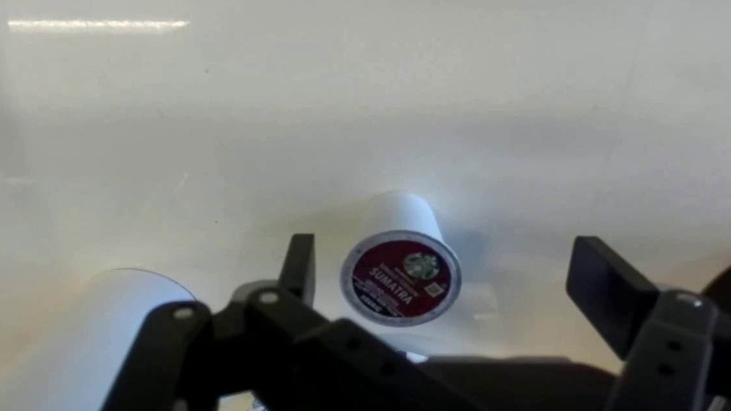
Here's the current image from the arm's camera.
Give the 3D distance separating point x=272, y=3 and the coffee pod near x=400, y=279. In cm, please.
12.2 cm.
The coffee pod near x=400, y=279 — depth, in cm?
19.4 cm.
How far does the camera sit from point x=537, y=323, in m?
0.263 m.
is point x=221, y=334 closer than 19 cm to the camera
Yes.
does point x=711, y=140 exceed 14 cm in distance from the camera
Yes.
